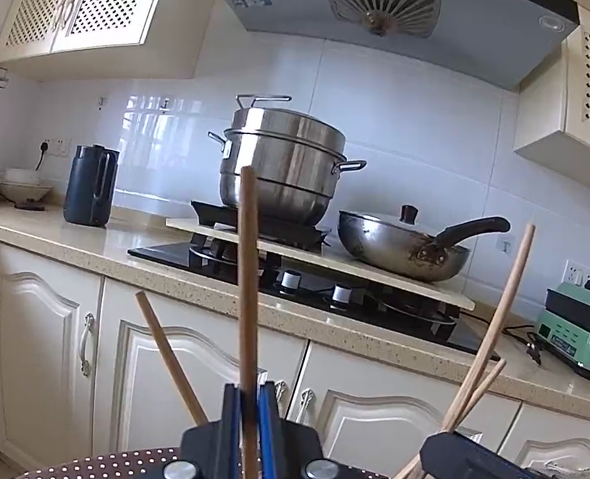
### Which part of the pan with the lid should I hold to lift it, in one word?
Handle

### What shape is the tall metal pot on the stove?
It is round, like a wide cylinder.

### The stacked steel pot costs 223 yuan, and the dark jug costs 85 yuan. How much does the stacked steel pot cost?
The stacked steel pot costs 223 yuan.

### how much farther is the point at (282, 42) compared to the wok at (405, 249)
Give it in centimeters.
43.9 cm

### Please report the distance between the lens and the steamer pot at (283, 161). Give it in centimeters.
81.4 cm

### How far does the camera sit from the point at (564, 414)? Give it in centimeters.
53.0 cm

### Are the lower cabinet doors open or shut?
They are shut.

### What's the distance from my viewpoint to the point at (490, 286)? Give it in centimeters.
108.5 cm

